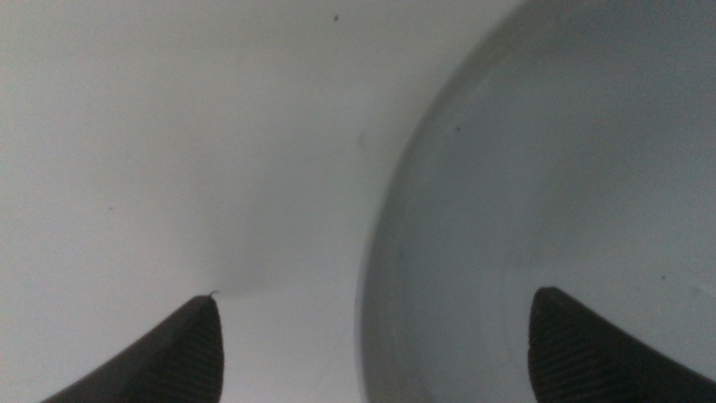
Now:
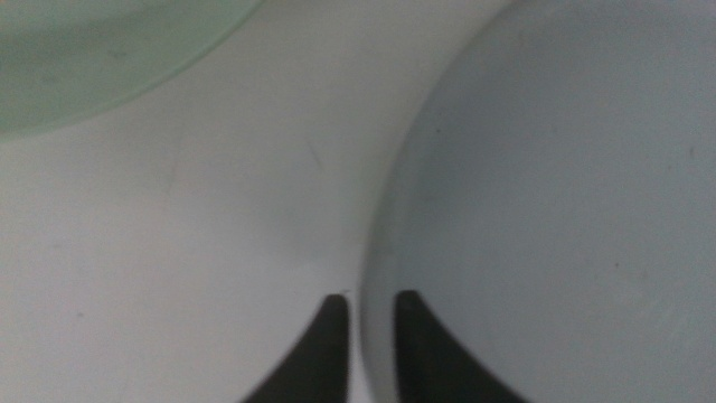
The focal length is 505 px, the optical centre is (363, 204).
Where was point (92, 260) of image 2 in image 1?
out of view
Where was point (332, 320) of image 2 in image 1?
on the gripper
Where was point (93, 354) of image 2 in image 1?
out of view
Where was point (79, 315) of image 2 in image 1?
out of view
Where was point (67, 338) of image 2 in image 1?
out of view
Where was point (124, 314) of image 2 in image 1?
out of view
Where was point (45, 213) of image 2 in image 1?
out of view
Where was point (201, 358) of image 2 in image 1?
out of view
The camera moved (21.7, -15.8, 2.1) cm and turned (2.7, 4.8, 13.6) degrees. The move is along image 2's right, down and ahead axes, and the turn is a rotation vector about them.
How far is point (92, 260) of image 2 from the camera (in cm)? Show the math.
In image 1: out of view, so can't triangulate
Depth by eye: about 12.8 cm
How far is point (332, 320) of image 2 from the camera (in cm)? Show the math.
In image 1: it moves with the camera, so can't triangulate
Depth by eye: about 10.0 cm
